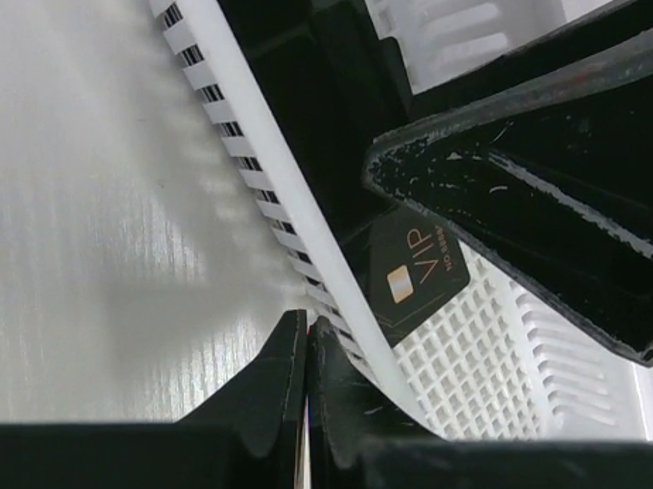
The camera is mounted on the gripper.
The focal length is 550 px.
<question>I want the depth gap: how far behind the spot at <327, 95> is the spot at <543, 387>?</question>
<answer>8.9 cm</answer>
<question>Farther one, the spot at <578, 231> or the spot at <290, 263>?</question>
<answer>The spot at <290, 263></answer>
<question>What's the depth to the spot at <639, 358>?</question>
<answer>11.6 cm</answer>
